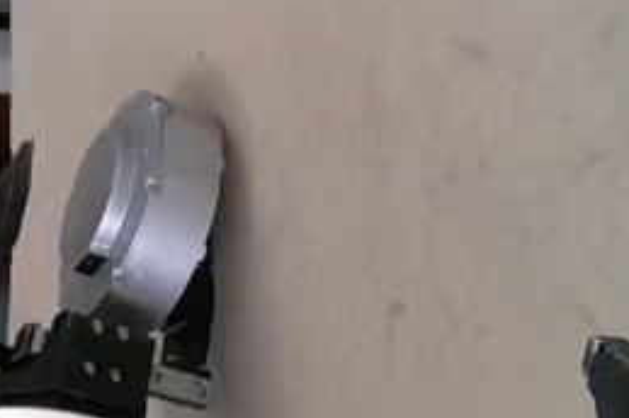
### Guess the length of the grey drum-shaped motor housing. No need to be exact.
8 cm.

